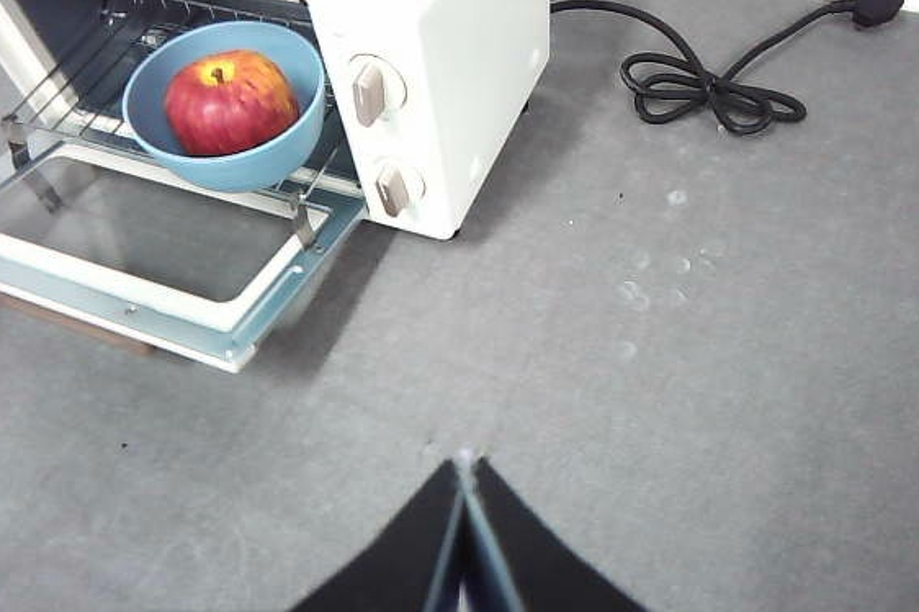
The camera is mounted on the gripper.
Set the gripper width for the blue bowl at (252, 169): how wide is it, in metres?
Maybe 0.114 m.
